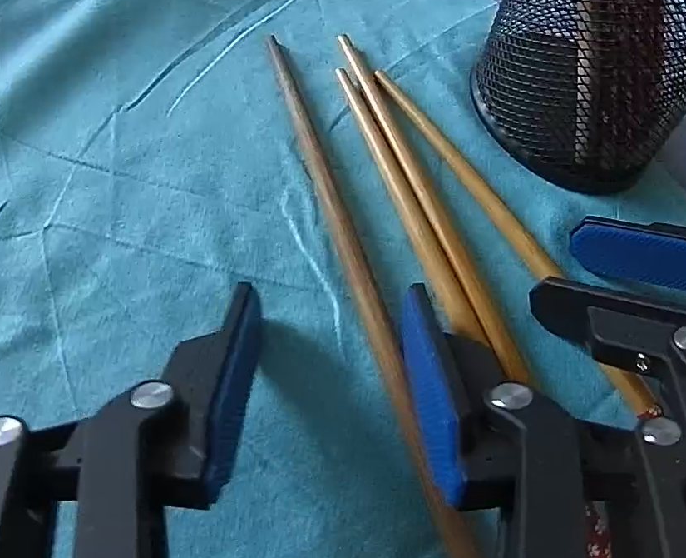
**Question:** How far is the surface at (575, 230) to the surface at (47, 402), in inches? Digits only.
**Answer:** 6.2

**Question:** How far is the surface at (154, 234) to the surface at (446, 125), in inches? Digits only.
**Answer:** 4.1

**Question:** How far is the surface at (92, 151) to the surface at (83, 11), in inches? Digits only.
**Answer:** 2.7

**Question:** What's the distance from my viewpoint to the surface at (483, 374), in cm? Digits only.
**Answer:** 9.4

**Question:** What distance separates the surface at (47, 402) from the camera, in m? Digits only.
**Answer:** 0.113

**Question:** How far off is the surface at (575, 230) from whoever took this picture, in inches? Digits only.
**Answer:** 5.9

